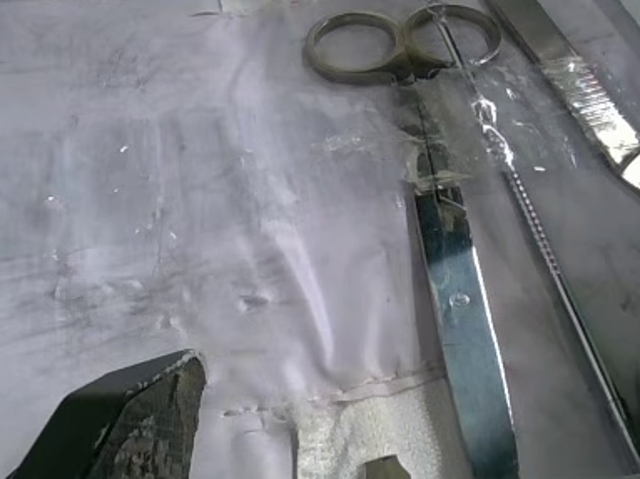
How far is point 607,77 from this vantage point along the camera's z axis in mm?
145

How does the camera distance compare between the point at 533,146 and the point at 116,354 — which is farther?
the point at 533,146

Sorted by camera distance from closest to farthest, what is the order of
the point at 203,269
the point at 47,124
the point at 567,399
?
the point at 567,399 → the point at 203,269 → the point at 47,124

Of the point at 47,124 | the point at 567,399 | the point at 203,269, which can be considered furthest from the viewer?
the point at 47,124

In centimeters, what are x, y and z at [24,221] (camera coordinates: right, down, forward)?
(-5.6, -0.3, 12.9)

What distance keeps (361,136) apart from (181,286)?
0.049m

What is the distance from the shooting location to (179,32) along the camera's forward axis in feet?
0.552

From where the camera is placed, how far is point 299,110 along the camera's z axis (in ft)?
0.476

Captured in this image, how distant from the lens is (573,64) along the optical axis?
0.486ft

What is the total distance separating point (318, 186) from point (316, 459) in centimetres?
5.6

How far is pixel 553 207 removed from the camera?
4.78 inches

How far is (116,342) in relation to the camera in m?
0.110

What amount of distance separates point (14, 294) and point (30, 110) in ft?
0.169

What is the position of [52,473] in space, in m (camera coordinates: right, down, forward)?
(-0.025, 0.022, 0.062)

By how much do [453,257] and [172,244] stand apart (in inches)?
2.01

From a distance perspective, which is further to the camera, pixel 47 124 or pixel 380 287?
pixel 47 124

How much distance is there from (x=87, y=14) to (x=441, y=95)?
3.73 inches

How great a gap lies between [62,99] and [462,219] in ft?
0.307

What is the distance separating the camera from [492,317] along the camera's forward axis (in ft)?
0.349

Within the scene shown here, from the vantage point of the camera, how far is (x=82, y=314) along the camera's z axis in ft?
0.374

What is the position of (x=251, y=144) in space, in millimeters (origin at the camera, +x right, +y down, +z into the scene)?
(-14, -19, 139)

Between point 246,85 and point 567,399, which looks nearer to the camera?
point 567,399

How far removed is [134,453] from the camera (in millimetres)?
71
